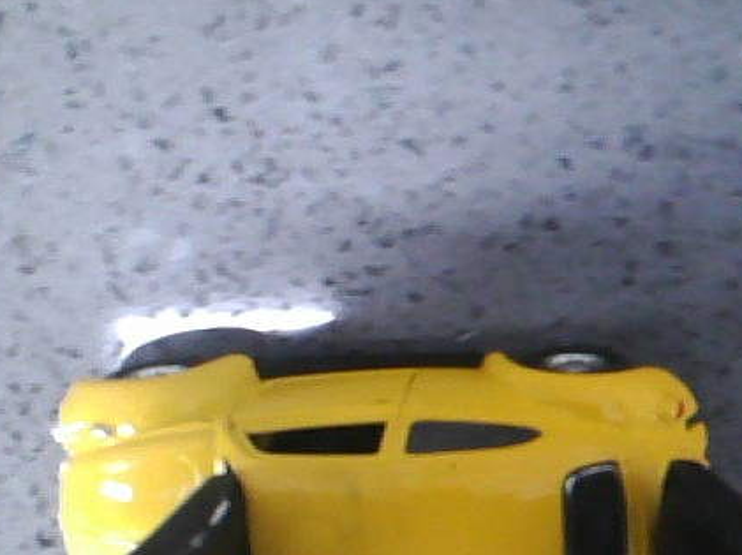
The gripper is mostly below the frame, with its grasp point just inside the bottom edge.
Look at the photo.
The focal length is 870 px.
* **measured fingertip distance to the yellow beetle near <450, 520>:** 0.5 cm
